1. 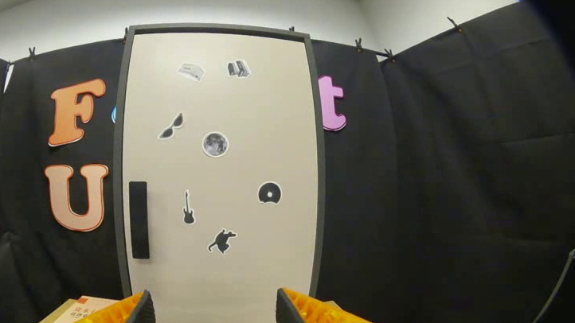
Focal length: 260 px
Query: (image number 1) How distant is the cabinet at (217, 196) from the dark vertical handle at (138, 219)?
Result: 13.7 cm.
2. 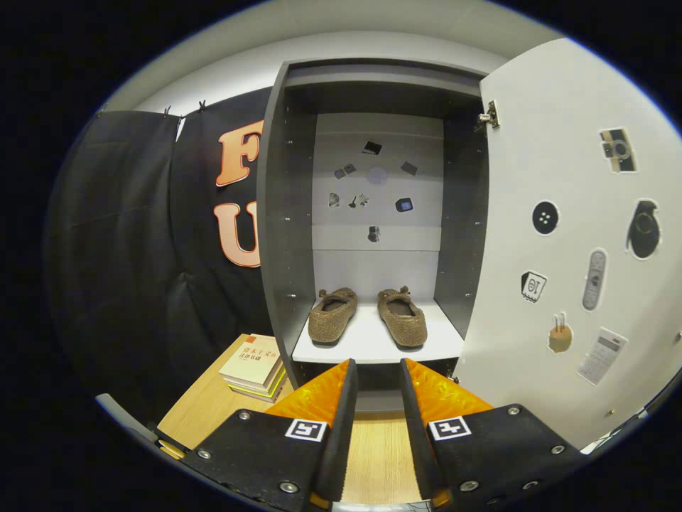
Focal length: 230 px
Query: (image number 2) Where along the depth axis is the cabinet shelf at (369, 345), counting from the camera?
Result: 40.7 cm.
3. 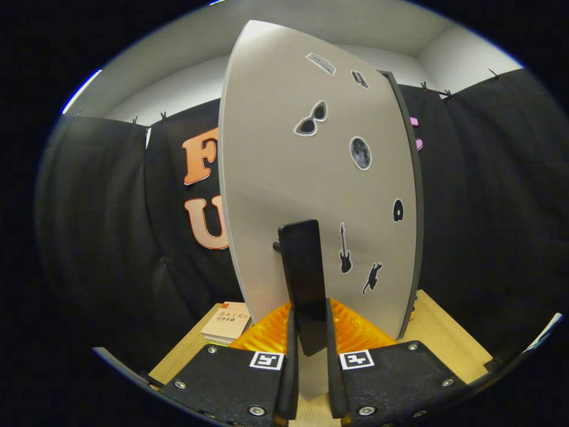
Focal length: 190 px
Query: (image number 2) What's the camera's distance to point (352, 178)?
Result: 58.8 cm.
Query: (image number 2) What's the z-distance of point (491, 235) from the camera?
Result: 28.4 cm.
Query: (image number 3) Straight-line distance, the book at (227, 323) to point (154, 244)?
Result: 69.1 cm.
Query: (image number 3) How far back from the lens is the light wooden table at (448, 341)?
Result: 31.8 cm.
